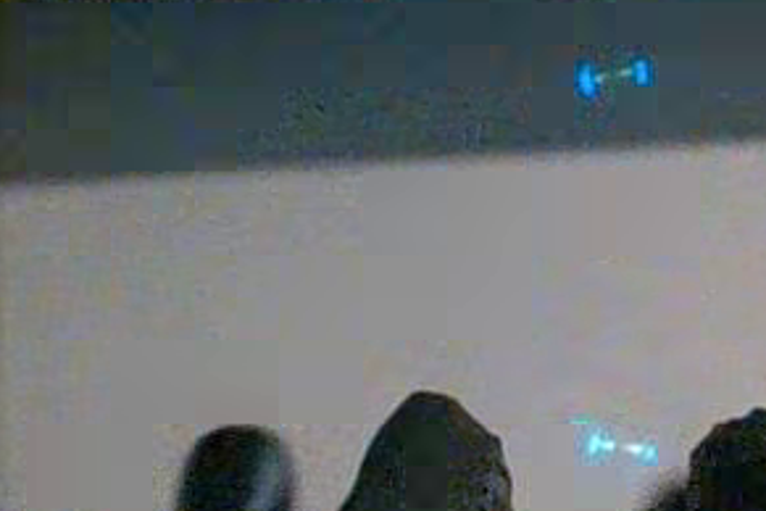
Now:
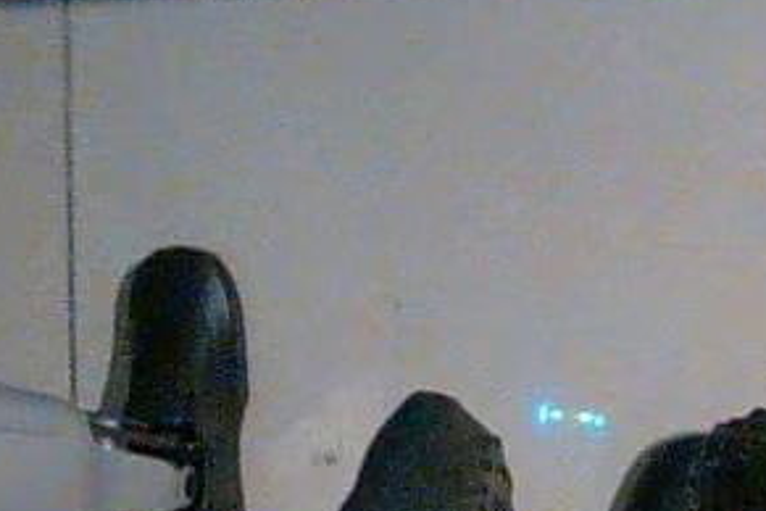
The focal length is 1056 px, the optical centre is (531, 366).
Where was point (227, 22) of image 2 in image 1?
[139, 205]
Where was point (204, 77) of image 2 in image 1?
[118, 257]
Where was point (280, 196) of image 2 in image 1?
[191, 369]
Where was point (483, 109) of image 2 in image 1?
[376, 288]
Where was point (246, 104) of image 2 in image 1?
[157, 282]
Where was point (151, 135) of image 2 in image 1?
[71, 312]
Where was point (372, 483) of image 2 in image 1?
on the gripper
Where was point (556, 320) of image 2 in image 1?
hidden
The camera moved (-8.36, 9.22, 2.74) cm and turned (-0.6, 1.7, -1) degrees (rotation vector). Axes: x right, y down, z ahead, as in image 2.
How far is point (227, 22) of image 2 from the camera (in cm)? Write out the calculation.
Same point in image 1: (139, 205)
Lens distortion: small
With the camera's turn undone = (139, 205) rotated by (0.6, -1.7, 1) degrees = (105, 185)
Shift in y = 185 - 22 = 163 px
Pixels from centre = 185 - 366 = -181 px
Depth = (focal length * move down - pixels from centre * move ahead) / shift = (1056 * 9.22 - (-181) * 2.74) / 163 = (9736.32 - (-495.94)) / 163 = 10232.26 / 163 = 62.8 cm
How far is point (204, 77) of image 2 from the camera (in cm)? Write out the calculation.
Same point in image 1: (118, 257)
Lens distortion: small
With the camera's turn undone = (118, 257) rotated by (0.6, -1.7, 1) degrees = (83, 237)
Shift in y = 237 - 77 = 160 px
Pixels from centre = 237 - 366 = -129 px
Depth = (focal length * move down - pixels from centre * move ahead) / shift = (1056 * 9.22 - (-129) * 2.74) / 160 = (9736.32 - (-353.46)) / 160 = 10089.78 / 160 = 63.1 cm
